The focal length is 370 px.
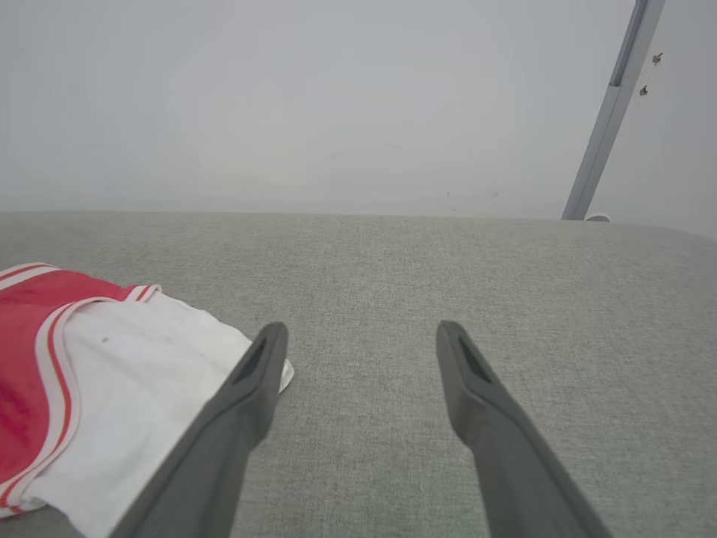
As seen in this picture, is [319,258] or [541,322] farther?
[319,258]

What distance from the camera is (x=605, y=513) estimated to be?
6.00 inches

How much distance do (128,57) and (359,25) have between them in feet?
0.912

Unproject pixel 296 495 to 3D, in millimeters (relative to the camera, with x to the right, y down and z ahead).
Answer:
(-27, 97, 157)

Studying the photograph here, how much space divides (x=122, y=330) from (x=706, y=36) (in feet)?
2.226

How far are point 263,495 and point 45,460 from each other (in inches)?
3.68

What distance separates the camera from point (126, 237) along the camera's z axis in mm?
331

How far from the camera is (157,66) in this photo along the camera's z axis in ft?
1.425

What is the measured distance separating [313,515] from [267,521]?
0.063 feet

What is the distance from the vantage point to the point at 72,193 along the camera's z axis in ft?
1.761

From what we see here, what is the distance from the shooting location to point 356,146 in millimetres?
490

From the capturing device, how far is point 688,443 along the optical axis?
0.582 feet

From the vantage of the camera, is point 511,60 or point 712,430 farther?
point 511,60

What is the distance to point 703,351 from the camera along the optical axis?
22.7 centimetres

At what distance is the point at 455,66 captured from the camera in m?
0.433

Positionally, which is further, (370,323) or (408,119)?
(408,119)

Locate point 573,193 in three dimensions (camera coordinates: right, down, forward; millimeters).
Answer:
(310, -109, 535)

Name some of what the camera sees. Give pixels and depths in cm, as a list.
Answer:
- slanted metal pole (612, 111): 47.1 cm
